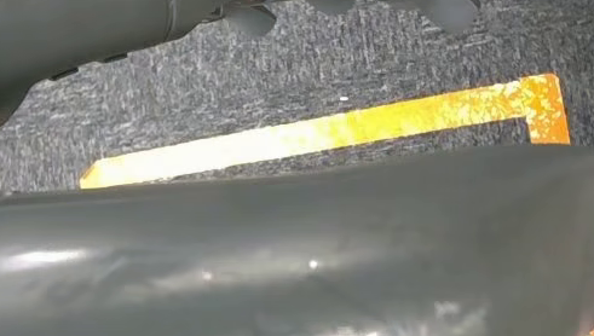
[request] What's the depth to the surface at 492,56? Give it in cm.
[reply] 59.7 centimetres
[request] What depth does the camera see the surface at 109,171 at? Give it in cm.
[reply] 77.7 centimetres
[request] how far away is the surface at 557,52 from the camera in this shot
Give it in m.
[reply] 0.574 metres
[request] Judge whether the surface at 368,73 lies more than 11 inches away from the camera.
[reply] Yes
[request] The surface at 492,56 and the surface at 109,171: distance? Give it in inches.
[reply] 21.7 inches
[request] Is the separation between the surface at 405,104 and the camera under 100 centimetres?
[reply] Yes
